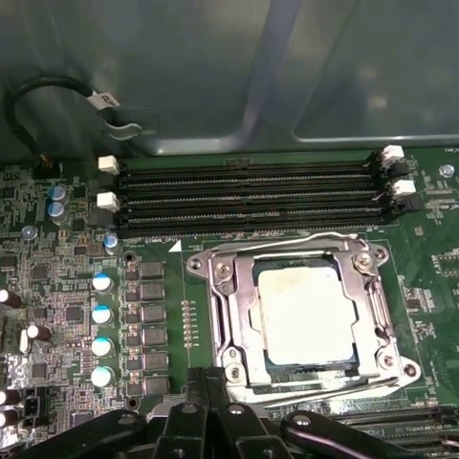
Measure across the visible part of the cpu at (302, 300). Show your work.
Actual size ≈ 4.4 cm
Opposite edges: (301, 266), (304, 363)
Apparent size = √((304 − 301)² + (363 − 266)²) = 97 px
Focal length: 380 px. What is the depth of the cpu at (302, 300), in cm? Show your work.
Depth = focal length × actual size / apparent size = 380 × 4.4 / 97 = 17.2 cm
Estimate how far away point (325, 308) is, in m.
0.17
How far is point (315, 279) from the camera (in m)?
0.18
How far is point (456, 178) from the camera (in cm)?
21.3
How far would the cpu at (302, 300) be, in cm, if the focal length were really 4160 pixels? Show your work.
Depth = focal length × actual size / apparent size = 4160 × 4.4 / 97 = 188.7 cm
